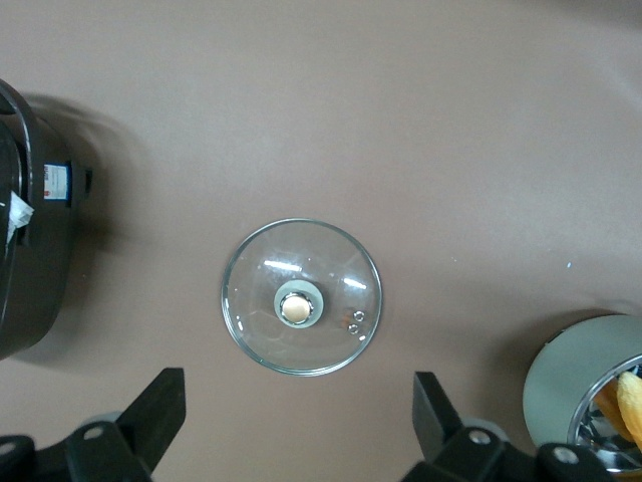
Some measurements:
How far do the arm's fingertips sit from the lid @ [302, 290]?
~37.5 centimeters

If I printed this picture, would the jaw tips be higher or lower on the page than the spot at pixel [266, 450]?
higher

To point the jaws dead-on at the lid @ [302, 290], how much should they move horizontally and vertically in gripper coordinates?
2.0 centimeters to the left and 3.3 centimeters down

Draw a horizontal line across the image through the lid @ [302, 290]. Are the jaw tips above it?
no

